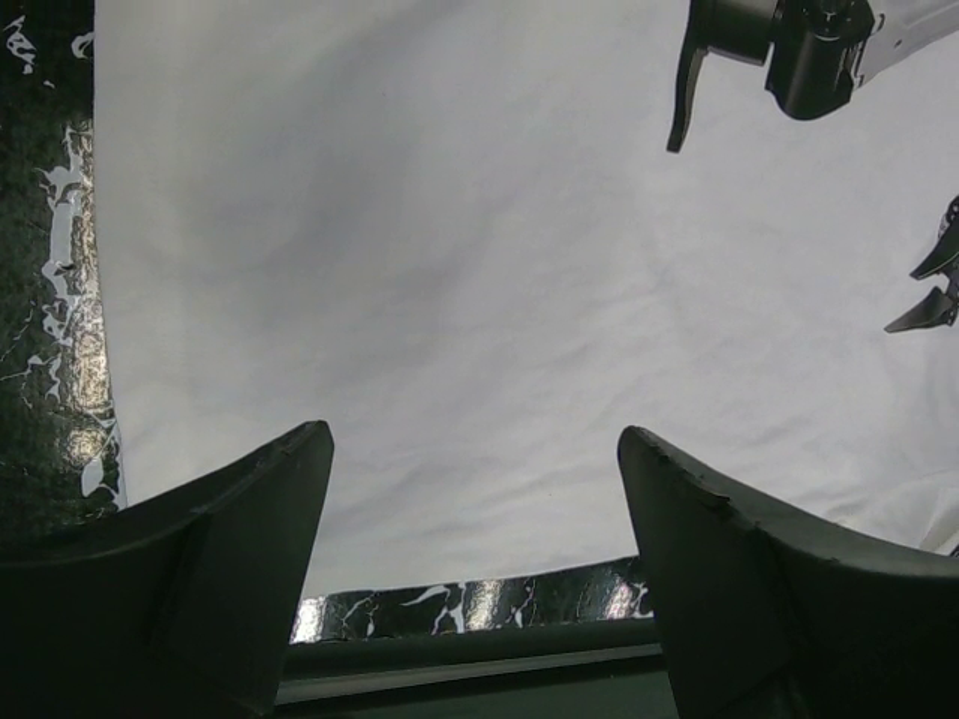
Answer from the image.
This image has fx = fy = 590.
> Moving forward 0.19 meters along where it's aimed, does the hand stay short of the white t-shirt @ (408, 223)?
no
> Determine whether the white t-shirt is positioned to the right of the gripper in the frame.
no
